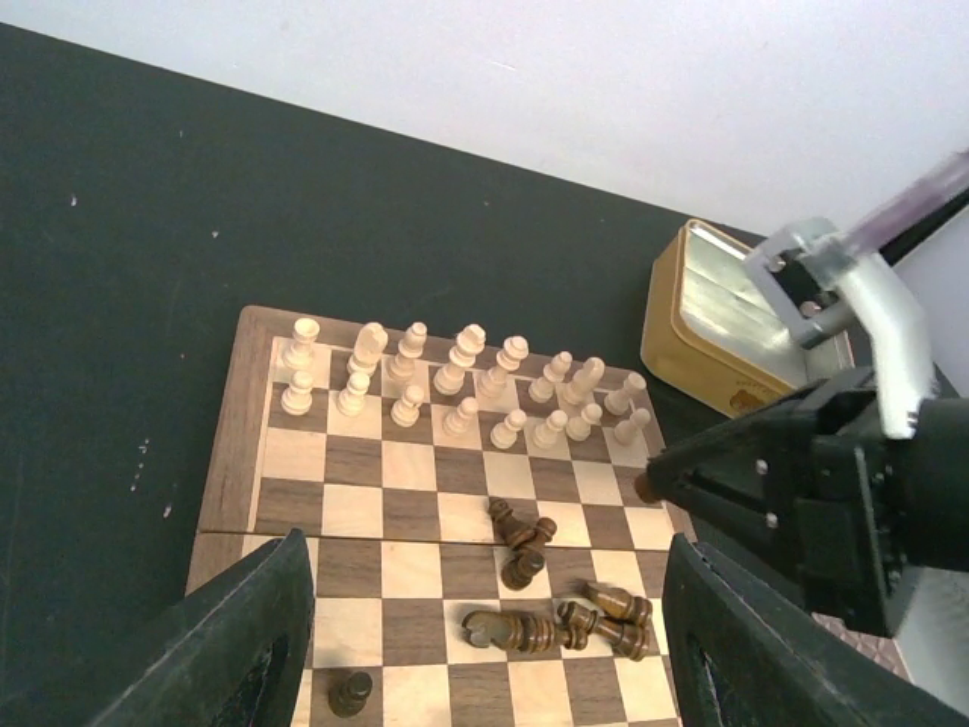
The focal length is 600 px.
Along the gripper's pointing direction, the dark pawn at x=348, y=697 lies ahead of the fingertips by 0.084 m.
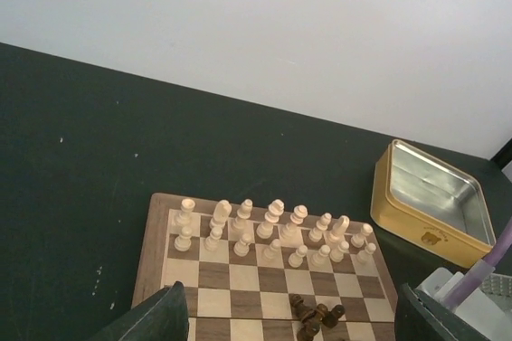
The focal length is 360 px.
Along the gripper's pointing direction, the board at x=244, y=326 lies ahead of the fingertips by 0.163 m.
